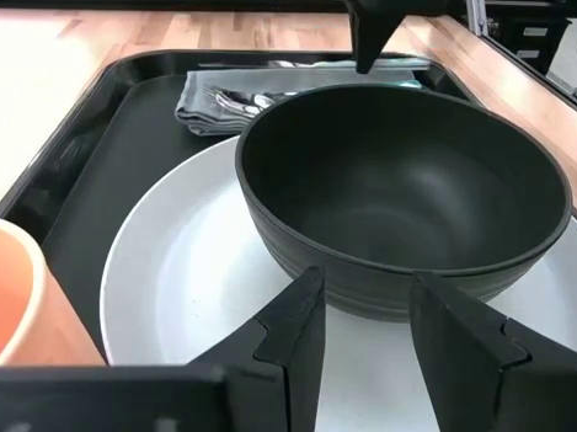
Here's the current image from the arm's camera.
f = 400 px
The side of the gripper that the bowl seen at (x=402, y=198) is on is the right.
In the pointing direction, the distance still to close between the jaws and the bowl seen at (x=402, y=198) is 13.8 cm.
